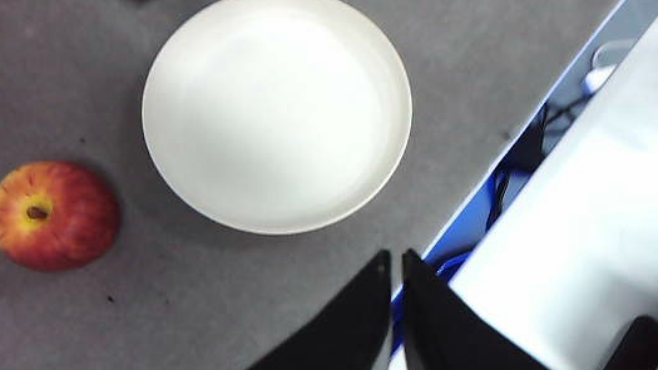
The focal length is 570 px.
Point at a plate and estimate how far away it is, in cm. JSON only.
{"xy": [277, 102], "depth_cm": 44.8}
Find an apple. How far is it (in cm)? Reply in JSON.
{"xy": [54, 215], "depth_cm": 35.5}
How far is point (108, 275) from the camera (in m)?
0.40
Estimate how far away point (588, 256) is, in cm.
43.3
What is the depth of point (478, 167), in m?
0.45
